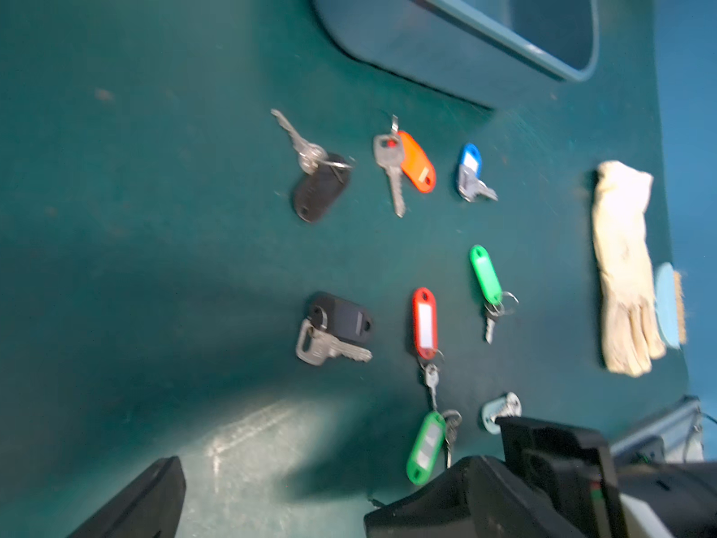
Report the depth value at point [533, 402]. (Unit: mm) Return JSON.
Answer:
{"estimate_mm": 292}
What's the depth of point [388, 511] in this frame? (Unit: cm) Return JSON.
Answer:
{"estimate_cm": 14.8}
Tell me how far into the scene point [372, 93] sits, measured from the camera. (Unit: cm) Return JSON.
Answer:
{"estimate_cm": 21.4}
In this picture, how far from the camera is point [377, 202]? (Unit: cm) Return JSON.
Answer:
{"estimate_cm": 20.8}
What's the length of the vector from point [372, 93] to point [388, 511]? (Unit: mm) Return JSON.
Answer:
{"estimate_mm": 235}
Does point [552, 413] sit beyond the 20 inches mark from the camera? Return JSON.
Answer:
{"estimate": false}
